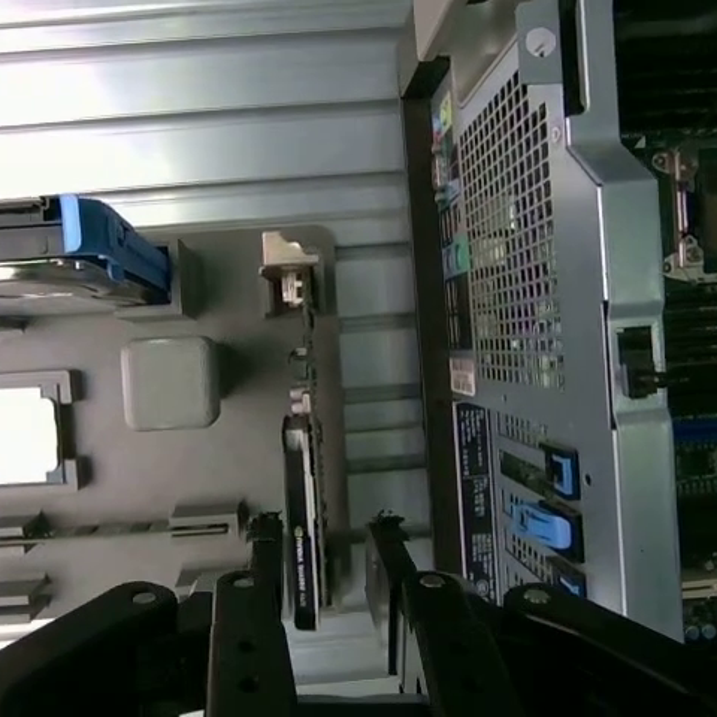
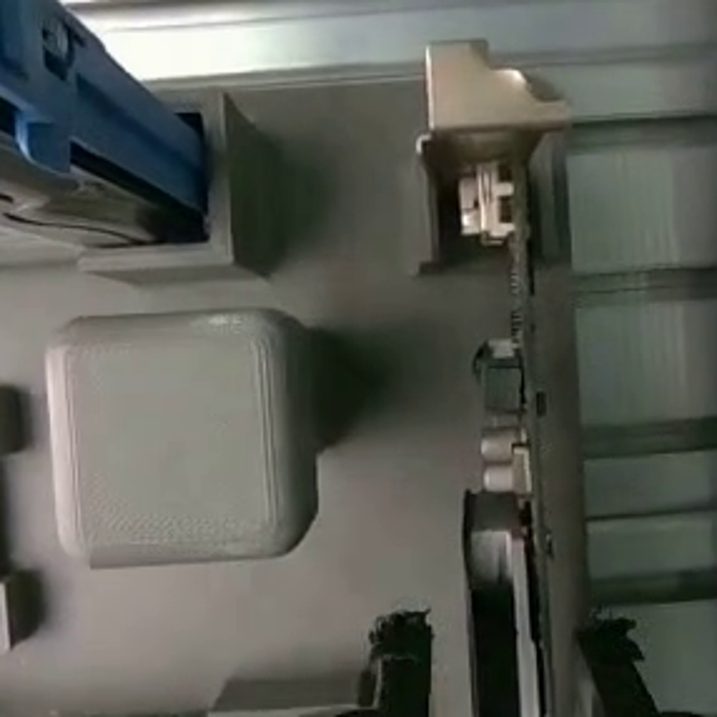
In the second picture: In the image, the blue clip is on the left.
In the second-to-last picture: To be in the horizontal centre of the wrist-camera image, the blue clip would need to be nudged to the left.
